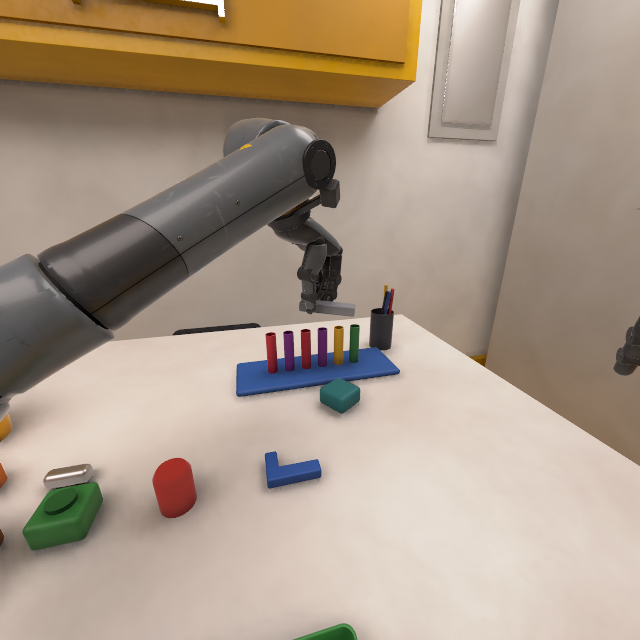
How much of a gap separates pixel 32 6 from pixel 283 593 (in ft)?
5.126

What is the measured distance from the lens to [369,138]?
1.580 metres

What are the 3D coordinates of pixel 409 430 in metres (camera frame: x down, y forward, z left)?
(0.187, 0.511, -0.152)

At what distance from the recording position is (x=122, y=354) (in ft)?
2.589

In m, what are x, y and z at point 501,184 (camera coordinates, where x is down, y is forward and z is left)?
(-0.831, 1.851, -1.113)

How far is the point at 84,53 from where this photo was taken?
0.992 m

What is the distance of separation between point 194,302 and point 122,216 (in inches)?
59.53

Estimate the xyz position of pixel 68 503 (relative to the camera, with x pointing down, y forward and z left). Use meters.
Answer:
(0.208, 0.342, 0.285)

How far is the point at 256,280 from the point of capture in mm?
1680

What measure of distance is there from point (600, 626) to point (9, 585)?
0.563 m

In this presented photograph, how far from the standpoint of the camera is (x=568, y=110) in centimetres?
144.5

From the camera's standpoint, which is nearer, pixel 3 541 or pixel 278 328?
pixel 3 541

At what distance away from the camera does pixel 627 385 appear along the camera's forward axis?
1.314 meters

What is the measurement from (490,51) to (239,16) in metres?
1.325

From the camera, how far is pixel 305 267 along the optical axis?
16.74 inches

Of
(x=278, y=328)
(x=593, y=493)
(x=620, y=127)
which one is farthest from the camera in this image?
(x=620, y=127)

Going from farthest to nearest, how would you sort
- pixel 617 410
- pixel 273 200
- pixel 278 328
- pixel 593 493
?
pixel 617 410
pixel 278 328
pixel 593 493
pixel 273 200

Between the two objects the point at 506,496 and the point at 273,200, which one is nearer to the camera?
the point at 273,200

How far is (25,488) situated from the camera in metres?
0.408

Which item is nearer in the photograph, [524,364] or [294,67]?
[294,67]

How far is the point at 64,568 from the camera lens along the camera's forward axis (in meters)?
0.317

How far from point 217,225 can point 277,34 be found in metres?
1.225

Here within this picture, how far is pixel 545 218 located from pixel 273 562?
76.98 inches
